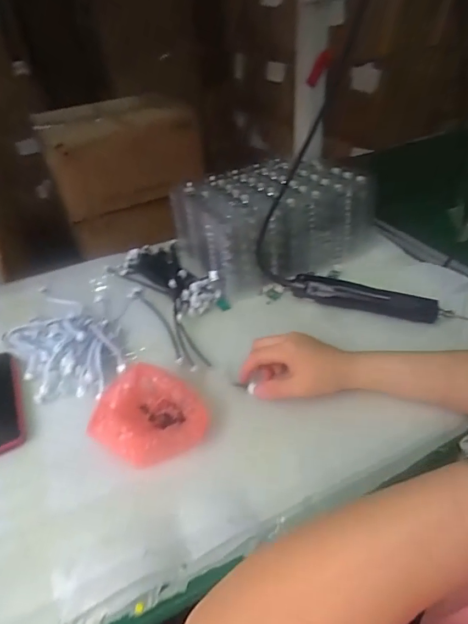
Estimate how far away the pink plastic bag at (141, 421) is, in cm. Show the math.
Edge pixels: (112, 381), (196, 445)
True size ≈ 11.4 cm
Size in pixels = √((196 − 112)² + (445 − 381)²) = 106 px
Focal length ≈ 420 px
Distance from the camera = focal length × true size / size in pixels = 420 × 11.4 / 106 = 45.2 cm
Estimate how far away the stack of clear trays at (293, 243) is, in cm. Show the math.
Edge pixels: (178, 246), (373, 196)
True size ≈ 34.4 cm
Size in pixels = √((373 − 178)² + (246 − 196)²) = 201 px
Distance from the camera = focal length × true size / size in pixels = 420 × 34.4 / 201 = 71.9 cm
